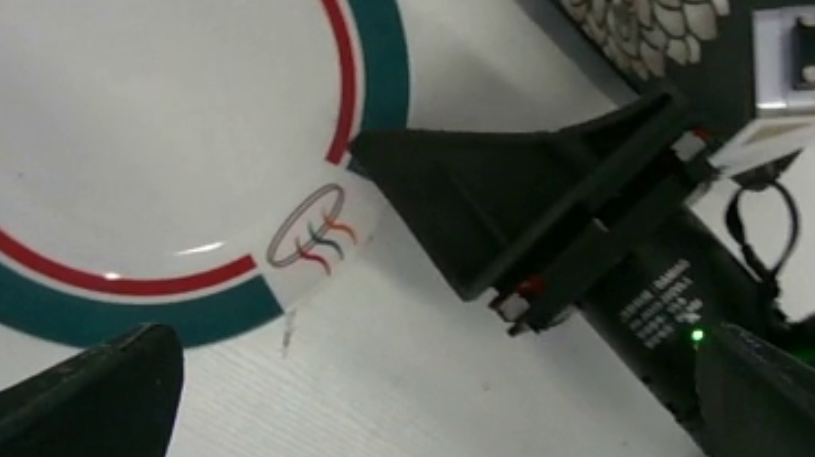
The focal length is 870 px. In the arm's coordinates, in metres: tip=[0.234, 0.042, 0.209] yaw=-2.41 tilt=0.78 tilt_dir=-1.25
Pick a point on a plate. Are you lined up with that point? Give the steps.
Plate: at (113, 36)
Going straight down, the gripper lands at: (265, 198)
Error right in the image ~ -0.052 m
Error up in the image ~ 0.062 m
Image right, in the arm's axes = (cos(yaw), sin(yaw)) = (cos(-2.41), sin(-2.41)) = (-0.744, -0.668)
Image up, in the arm's axes = (-sin(yaw), cos(yaw)) = (0.668, -0.744)
Move = error right * image right + error up * image up = -0.052 * (-0.744, -0.668) + 0.062 * (0.668, -0.744) = (0.080, -0.011) m
New position = tip + move = (0.234, 0.042) + (0.080, -0.011) = (0.314, 0.031) m
Length of the move = sqrt(0.080**2 + (-0.011)**2) = 0.081 m
Lined up (within 0.02 m)? 0.081 >= 0.02, so no
